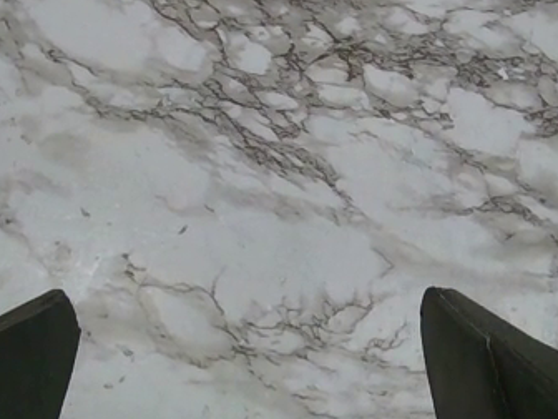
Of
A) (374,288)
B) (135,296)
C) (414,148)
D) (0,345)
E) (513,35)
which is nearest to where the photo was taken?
(0,345)

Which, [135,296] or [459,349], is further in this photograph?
[135,296]

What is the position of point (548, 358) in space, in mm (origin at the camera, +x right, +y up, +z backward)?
(41, -23, -99)

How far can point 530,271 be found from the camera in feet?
1.362

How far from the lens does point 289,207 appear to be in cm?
39.2

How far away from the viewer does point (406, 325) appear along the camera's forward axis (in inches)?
15.36

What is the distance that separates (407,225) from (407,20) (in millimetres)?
140

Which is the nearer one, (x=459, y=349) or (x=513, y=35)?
(x=459, y=349)

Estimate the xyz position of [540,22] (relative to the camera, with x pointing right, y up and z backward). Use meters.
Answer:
(0.185, 0.132, -0.459)

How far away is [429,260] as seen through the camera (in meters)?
0.403

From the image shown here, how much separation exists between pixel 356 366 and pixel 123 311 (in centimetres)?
13.7

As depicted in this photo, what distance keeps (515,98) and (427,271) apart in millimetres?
138

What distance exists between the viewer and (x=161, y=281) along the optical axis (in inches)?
14.47

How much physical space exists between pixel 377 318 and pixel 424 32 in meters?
0.194

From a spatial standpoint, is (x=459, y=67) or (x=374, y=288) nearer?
(x=374, y=288)

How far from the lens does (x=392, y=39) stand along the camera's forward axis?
0.432 m

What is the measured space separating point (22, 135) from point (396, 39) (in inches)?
9.54

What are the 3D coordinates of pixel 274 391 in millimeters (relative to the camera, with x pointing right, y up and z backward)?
(-2, -103, -366)

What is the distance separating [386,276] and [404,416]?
8.2 centimetres

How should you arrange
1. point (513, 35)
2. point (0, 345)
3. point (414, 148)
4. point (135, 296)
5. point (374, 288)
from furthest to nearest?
point (513, 35)
point (414, 148)
point (374, 288)
point (135, 296)
point (0, 345)

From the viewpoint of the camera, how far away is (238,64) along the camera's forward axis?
40.6 centimetres

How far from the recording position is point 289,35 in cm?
41.7

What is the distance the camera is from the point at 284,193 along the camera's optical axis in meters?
0.393
